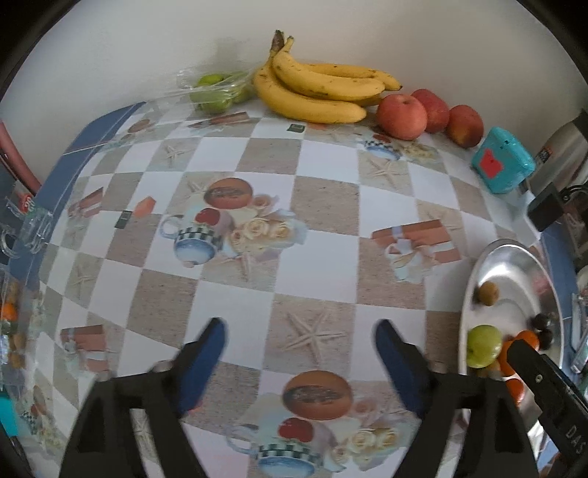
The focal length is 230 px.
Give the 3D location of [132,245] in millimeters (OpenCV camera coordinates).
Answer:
(-174, -14, 192)

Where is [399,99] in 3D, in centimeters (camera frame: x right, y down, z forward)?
(13.8, -21.7, 22.8)

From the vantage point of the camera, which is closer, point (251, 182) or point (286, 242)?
point (286, 242)

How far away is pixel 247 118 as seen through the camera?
273mm

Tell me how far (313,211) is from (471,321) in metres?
0.193

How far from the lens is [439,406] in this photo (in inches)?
1.92

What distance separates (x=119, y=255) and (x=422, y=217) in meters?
0.327

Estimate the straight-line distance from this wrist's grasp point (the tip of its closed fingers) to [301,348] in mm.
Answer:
46

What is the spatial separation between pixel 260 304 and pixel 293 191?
0.376ft

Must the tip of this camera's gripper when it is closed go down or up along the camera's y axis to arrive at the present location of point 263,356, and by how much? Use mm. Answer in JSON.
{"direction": "down", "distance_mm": 39}

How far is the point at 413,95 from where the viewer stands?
0.262 m

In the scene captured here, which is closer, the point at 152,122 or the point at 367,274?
the point at 367,274

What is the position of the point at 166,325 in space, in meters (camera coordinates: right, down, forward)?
(-0.112, 0.056, 0.163)

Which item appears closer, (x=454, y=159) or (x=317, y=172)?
(x=317, y=172)

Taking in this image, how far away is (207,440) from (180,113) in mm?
451

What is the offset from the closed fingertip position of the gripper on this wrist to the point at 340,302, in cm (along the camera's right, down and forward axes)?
(3.5, 0.0, 4.7)

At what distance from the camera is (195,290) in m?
0.177

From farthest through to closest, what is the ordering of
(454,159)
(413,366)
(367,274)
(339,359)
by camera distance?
1. (454,159)
2. (367,274)
3. (339,359)
4. (413,366)

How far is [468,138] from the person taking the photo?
0.259m

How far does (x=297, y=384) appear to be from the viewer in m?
0.150

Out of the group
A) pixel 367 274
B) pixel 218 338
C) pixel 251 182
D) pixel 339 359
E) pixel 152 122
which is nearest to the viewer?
pixel 218 338

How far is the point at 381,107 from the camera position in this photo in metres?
0.243

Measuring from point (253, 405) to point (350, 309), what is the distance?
10.8 cm

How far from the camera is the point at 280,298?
0.178m

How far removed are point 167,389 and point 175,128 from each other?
35.4 cm

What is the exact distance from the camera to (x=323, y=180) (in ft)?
0.733

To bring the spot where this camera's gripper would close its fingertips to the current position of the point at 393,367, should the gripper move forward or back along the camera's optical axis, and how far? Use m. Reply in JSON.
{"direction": "back", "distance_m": 0.049}
